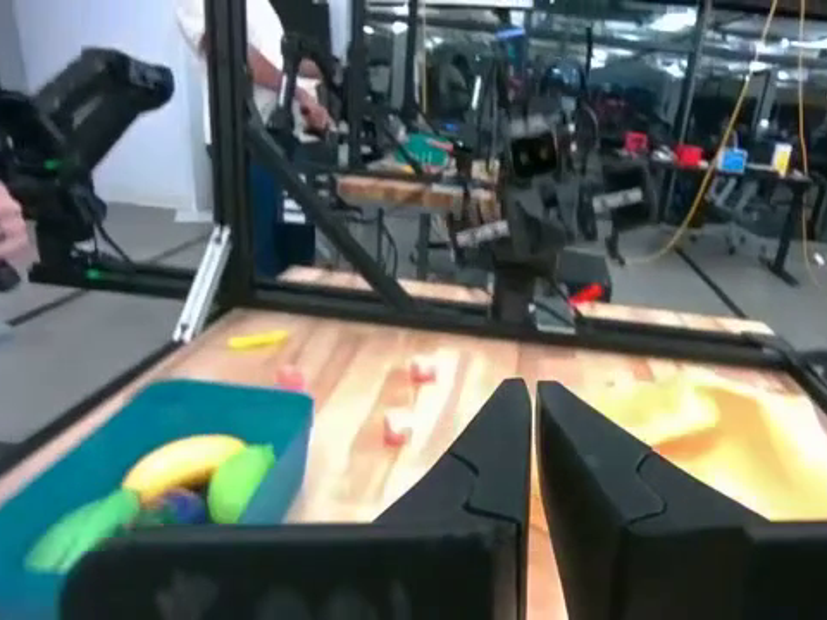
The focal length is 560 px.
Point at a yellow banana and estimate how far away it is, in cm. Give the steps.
Location: (181, 464)
Edge pixels: (175, 442), (191, 486)
Span in pixels = √((191 - 175)² + (486 - 442)²) = 47 px
Real span ≈ 3.3 cm
Depth = focal length × real span / span in pixels = 560 × 3.3 / 47 = 39.3 cm
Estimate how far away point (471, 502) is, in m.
0.06
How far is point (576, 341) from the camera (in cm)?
72.1
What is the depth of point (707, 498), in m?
0.06
